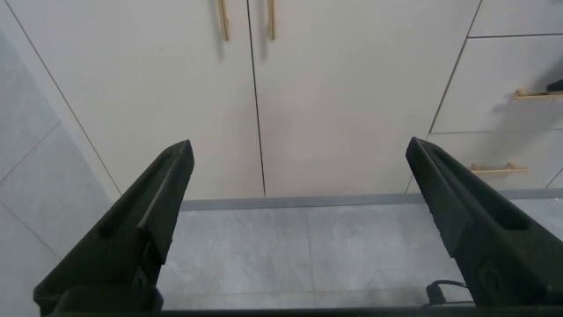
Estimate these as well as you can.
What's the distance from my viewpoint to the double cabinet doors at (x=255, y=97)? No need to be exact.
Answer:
63 cm
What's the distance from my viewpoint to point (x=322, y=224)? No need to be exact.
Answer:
91 cm
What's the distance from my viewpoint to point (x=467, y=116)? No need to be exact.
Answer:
67 cm
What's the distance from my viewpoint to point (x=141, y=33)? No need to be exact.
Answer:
53 cm
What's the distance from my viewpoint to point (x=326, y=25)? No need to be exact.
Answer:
53 cm
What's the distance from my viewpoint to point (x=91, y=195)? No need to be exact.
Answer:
75 cm
